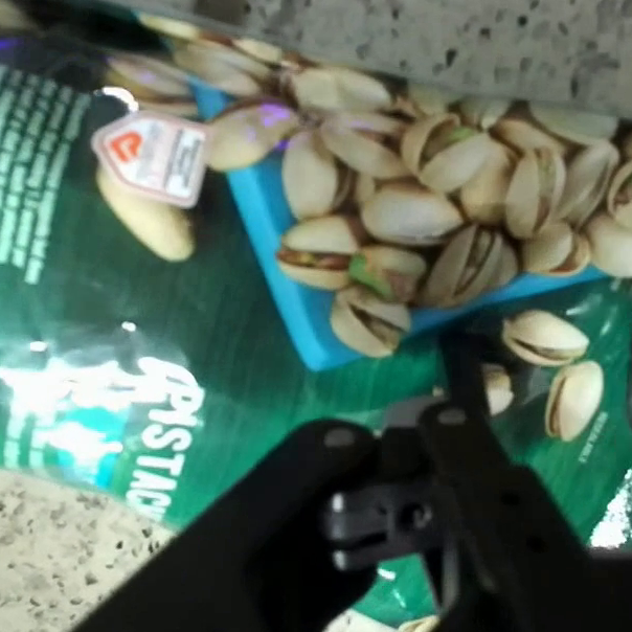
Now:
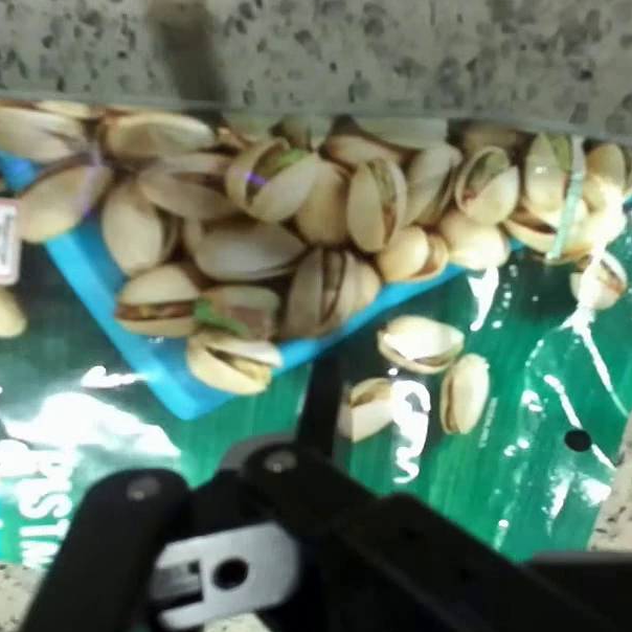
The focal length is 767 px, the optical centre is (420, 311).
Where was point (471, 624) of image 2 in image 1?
on the gripper
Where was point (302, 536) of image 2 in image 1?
on the gripper
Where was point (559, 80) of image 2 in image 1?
hidden
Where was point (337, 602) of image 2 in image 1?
on the gripper
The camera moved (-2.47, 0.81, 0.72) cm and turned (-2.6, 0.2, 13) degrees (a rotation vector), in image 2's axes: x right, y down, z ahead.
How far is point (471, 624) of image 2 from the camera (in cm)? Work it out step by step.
Same point in image 1: it moves with the camera, so can't triangulate
Depth ≈ 7.6 cm
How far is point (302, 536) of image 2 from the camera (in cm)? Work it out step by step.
Same point in image 1: it moves with the camera, so can't triangulate
Depth ≈ 9.9 cm
